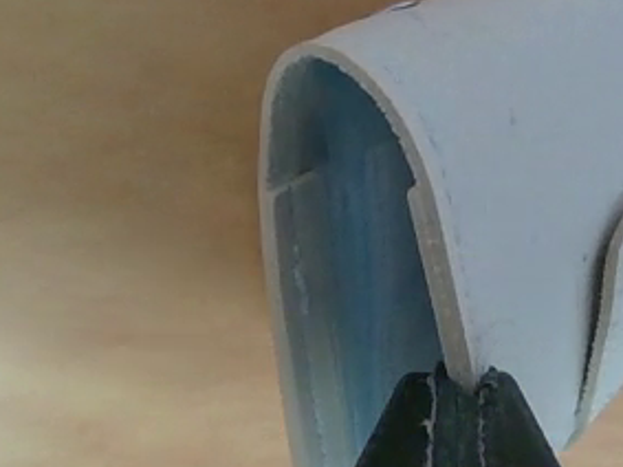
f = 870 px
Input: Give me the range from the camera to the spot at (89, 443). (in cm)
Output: 14.6 cm or so.
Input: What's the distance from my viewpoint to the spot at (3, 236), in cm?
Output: That's 13.0 cm.
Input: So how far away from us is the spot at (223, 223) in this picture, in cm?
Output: 14.2 cm, roughly.
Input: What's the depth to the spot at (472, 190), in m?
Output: Roughly 0.088 m.
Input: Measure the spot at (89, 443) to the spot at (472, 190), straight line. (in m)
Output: Close to 0.085 m.
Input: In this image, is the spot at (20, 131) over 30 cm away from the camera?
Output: No.
